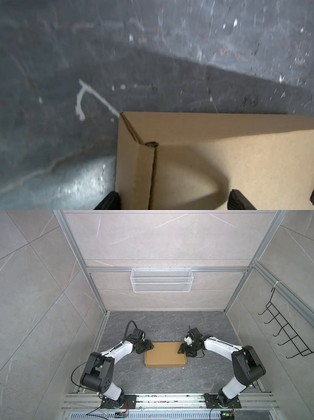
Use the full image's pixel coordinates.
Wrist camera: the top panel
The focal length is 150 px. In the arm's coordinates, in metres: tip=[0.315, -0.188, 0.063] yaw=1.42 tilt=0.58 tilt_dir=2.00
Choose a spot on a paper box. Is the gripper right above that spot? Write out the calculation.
Paper box: pixel (229, 154)
Where the gripper would land: (173, 203)
Error right in the picture ≈ 0.032 m
Error up in the picture ≈ 0.027 m
Picture right, in the arm's axes = (cos(yaw), sin(yaw)) = (cos(1.42), sin(1.42)) = (0.150, 0.989)
Picture up, in the arm's axes = (-sin(yaw), cos(yaw)) = (-0.989, 0.150)
Move = error right × picture right + error up × picture up = 0.032 × (0.150, 0.989) + 0.027 × (-0.989, 0.150) = (-0.022, 0.036) m
Goal = tip + move = (0.315, -0.188) + (-0.022, 0.036) = (0.293, -0.152) m
Length of the move = √((-0.022)² + 0.036²) = 0.042 m
Lined up (within 0.02 m)? 0.042 ≥ 0.02, so no
